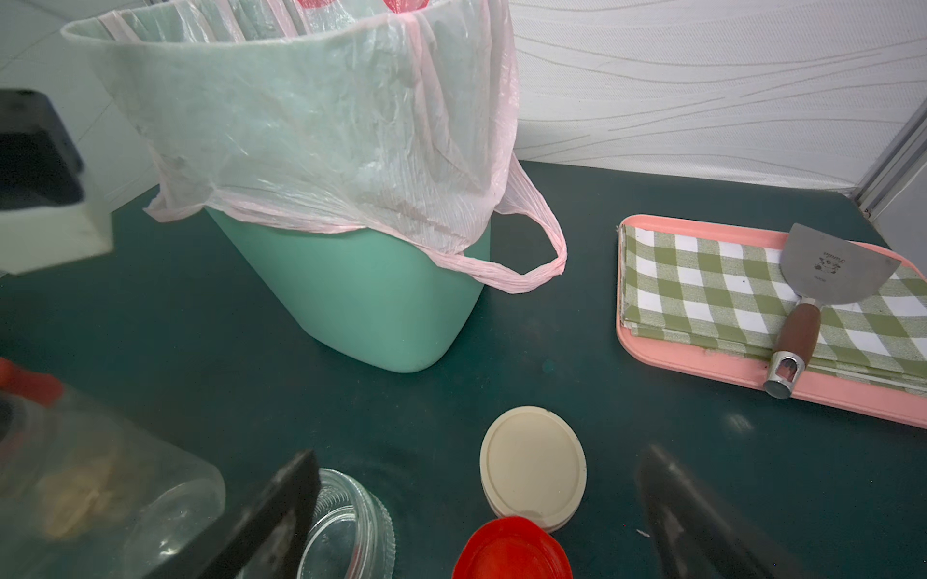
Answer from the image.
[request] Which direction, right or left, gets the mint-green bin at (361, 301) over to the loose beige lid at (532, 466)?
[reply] Right
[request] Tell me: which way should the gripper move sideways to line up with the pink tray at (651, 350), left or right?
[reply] Right
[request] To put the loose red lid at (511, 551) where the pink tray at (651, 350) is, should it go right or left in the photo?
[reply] Right
